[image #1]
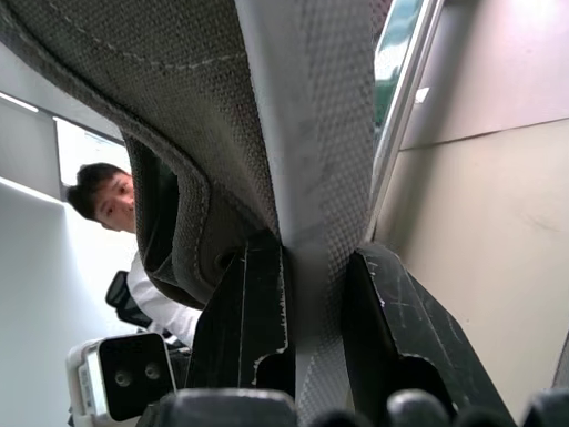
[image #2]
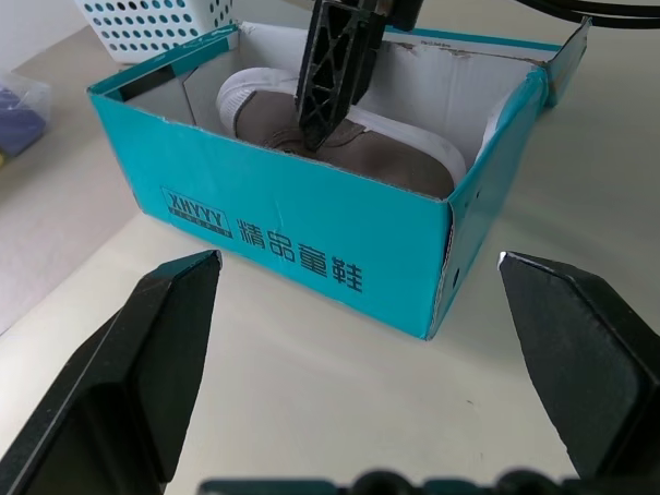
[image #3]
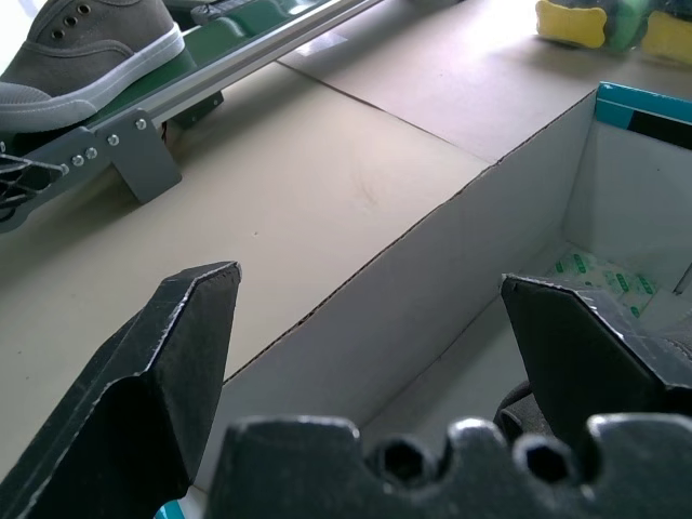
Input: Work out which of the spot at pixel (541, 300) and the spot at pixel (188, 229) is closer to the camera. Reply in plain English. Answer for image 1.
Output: The spot at pixel (188, 229) is closest.
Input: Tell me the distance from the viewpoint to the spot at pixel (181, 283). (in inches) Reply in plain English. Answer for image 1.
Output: It's about 5.1 inches away.
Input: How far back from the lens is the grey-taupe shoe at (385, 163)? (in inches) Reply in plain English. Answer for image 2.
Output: Roughly 9.0 inches from the viewpoint.
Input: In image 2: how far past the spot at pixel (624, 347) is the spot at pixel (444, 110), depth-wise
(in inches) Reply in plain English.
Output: 7.8 inches behind.
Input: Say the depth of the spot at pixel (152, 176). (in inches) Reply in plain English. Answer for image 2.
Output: Maybe 10.1 inches.
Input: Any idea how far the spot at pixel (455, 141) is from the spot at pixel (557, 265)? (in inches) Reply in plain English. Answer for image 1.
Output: roughly 7.6 inches
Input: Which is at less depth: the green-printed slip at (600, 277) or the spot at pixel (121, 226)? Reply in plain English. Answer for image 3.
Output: The green-printed slip at (600, 277) is nearer.
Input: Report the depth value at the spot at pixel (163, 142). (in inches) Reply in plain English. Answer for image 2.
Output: 8.8 inches, roughly.
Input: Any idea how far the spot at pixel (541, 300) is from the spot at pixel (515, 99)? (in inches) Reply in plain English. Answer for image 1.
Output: About 7.5 inches apart.
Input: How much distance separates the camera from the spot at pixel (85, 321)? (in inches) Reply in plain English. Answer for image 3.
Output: Roughly 10.7 inches.
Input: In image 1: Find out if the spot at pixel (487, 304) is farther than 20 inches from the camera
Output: no
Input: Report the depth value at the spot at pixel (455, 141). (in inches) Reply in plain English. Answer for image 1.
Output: Somewhere near 17.4 inches.
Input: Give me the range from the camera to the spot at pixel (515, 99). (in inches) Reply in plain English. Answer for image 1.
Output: I'd estimate 15.1 inches.
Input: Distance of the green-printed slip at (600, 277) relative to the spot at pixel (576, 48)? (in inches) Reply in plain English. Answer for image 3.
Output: That's roughly 10.6 inches.
